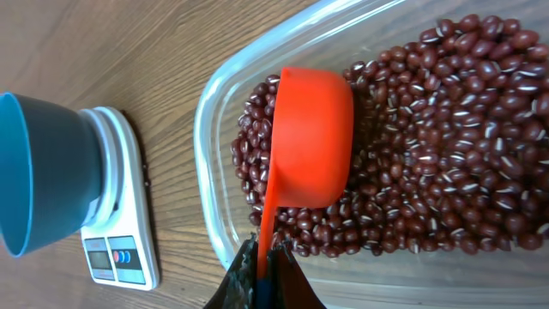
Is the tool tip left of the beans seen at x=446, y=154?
yes

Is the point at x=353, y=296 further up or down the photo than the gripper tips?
The point at x=353, y=296 is further down in the photo.

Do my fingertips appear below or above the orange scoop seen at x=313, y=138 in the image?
In the image, the fingertips are below the orange scoop seen at x=313, y=138.

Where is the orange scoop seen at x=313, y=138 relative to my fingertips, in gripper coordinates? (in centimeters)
It's 1.5 cm to the right, 3.4 cm up and 2.3 cm forward.

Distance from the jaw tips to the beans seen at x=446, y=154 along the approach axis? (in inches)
About 1.5 in.

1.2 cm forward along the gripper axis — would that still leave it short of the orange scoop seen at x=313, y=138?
yes

